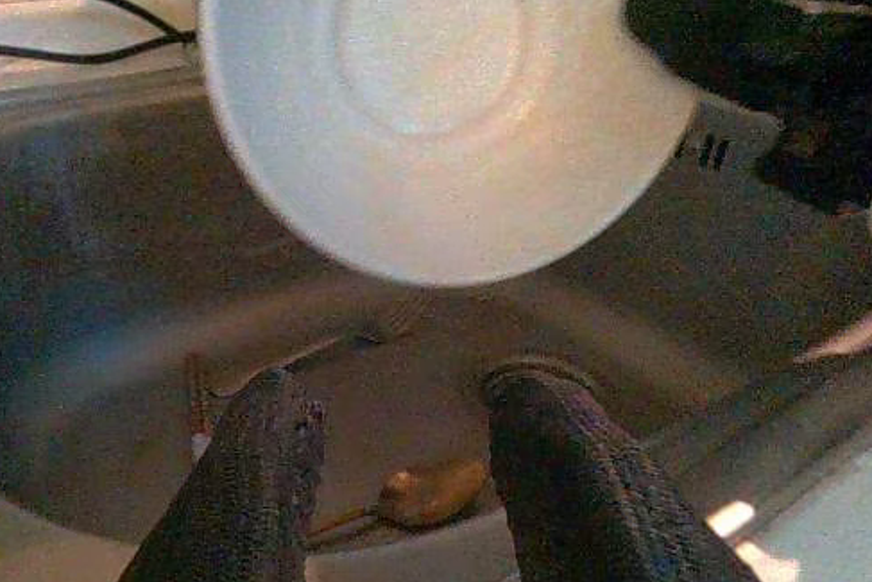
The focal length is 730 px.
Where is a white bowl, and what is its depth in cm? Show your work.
Location: (439, 99)
Endpoints: (213, 106), (693, 106)
Size in pixels = 693 - 213 = 480 px
Actual size ≈ 15.9 cm
Distance from the camera = focal length · actual size / size in pixels = 730 · 15.9 / 480 = 24.2 cm
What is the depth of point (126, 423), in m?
0.451
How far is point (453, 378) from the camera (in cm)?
51.9
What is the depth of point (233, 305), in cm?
51.9
